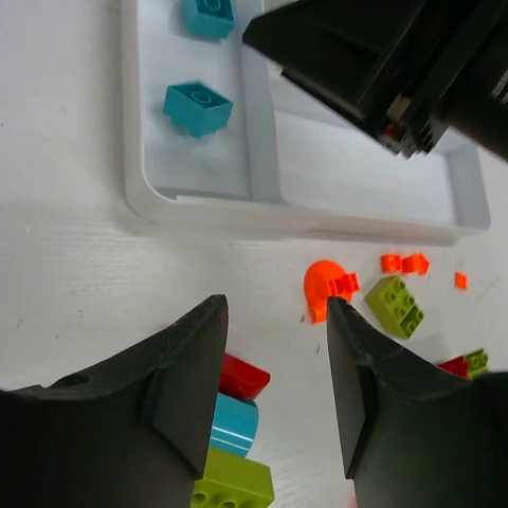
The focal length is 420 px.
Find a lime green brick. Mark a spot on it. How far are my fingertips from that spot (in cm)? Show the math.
Where the fingertips would meet: pixel (282, 305), depth ≈ 14.9 cm
Lime green brick: pixel (396, 309), depth ≈ 34.5 cm
Ahead = object depth - fingertip depth = 34.5 - 14.9 = 19.6 cm
Right of the fingertips ≈ 8.7 cm
Down from the fingertips ≈ 2.5 cm
Straight-line distance = sqrt(ahead^2 + right^2 + down^2) = sqrt(19.6^2 + 8.7^2 + 2.5^2) = 21.6 cm
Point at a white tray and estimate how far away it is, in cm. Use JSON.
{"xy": [309, 164], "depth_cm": 34.5}
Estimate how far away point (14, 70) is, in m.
0.236
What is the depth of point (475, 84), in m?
0.175
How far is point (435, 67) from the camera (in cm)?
16.8
